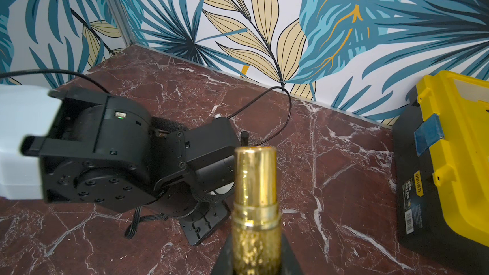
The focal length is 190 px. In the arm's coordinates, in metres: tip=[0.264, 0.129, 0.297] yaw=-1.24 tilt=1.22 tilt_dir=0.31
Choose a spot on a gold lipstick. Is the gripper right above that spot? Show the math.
Gold lipstick: pixel (255, 178)
Spot straight below the gripper: (255, 243)
Error right in the image ≈ -0.003 m
Error up in the image ≈ 0.010 m
Image right, in the arm's axes = (cos(yaw), sin(yaw)) = (cos(-1.24), sin(-1.24)) = (0.325, -0.946)
Image up, in the arm's axes = (-sin(yaw), cos(yaw)) = (0.946, 0.325)
Move = error right * image right + error up * image up = -0.003 * (0.325, -0.946) + 0.010 * (0.946, 0.325) = (0.008, 0.006) m
Goal = tip + move = (0.264, 0.129) + (0.008, 0.006) = (0.272, 0.135) m
Distance to move = sqrt(0.008^2 + 0.006^2) = 0.010 m
Lined up (within 0.02 m)? 0.010 < 0.02, so yes
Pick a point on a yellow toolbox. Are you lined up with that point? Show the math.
Yellow toolbox: pixel (463, 155)
Spot straight below the gripper: (255, 243)
Error right in the image ≈ 0.326 m
Error up in the image ≈ 0.152 m
Image right, in the arm's axes = (cos(yaw), sin(yaw)) = (cos(-1.24), sin(-1.24)) = (0.325, -0.946)
Image up, in the arm's axes = (-sin(yaw), cos(yaw)) = (0.946, 0.325)
Move = error right * image right + error up * image up = 0.326 * (0.325, -0.946) + 0.152 * (0.946, 0.325) = (0.250, -0.259) m
Goal = tip + move = (0.264, 0.129) + (0.250, -0.259) = (0.514, -0.130) m
Distance to move = sqrt(0.250^2 + (-0.259)^2) = 0.360 m
Lined up (within 0.02 m)? 0.360 >= 0.02, so no
